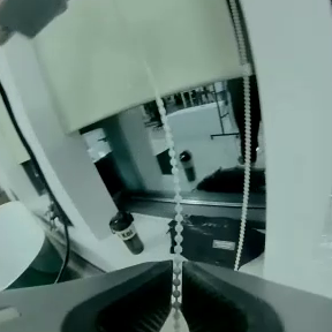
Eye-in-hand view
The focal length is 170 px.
In this image, the depth of the point at (303, 253) is roughly 8.1 inches.
Between the point at (312, 185) and the dark cup located at (120, 231), the one that lies farther from the camera is the dark cup located at (120, 231).
A straight line from the point at (283, 96) to the dark cup located at (120, 231) would be 23.7 inches long.
The depth of the point at (283, 96) is 5.7 inches.
